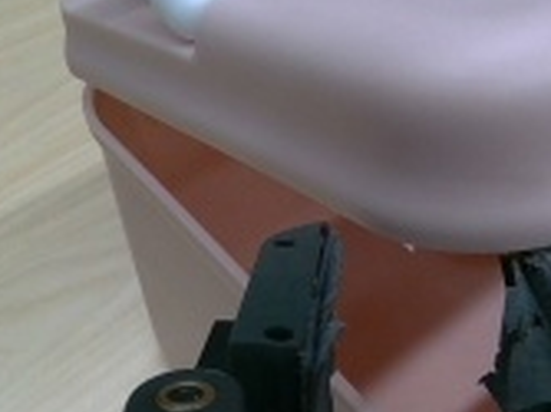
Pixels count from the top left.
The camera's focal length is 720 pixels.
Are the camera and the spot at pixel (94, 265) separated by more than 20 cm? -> Yes.
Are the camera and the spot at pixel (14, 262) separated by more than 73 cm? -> No.
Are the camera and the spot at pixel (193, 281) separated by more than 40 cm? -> No.
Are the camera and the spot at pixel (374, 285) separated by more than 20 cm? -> Yes.
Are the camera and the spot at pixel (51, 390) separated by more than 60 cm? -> No.
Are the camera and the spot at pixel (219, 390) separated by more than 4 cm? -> Yes.
